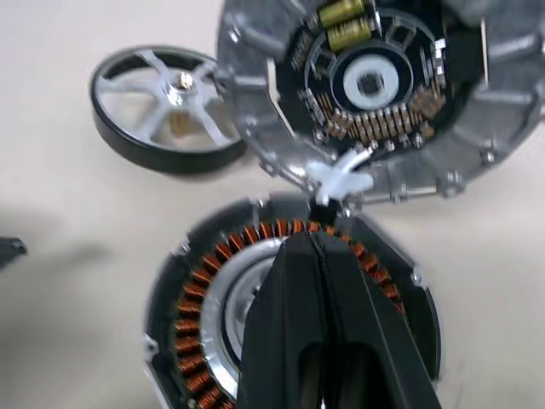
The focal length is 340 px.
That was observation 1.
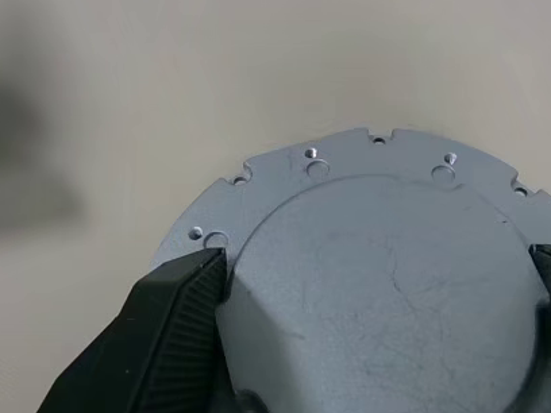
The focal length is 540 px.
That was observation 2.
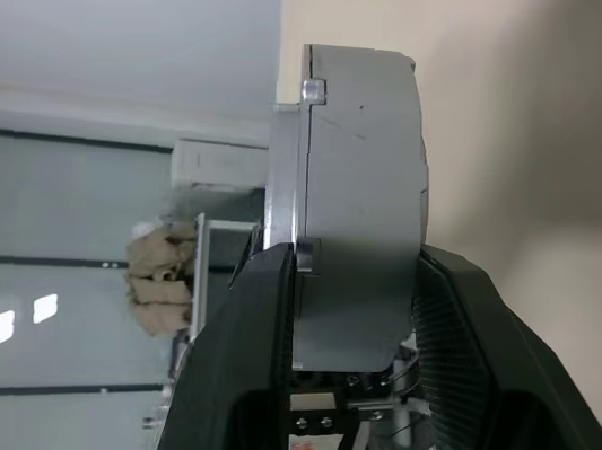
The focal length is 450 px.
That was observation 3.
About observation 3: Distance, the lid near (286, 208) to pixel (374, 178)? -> About 20 millimetres.
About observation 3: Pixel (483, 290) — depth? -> About 73 millimetres.
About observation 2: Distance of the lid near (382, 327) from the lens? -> About 87 millimetres.
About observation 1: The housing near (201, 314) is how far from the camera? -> About 110 millimetres.
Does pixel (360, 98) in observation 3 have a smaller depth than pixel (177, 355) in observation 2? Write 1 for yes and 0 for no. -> 0
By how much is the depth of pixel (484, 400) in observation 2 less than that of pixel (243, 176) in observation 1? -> 91 millimetres.
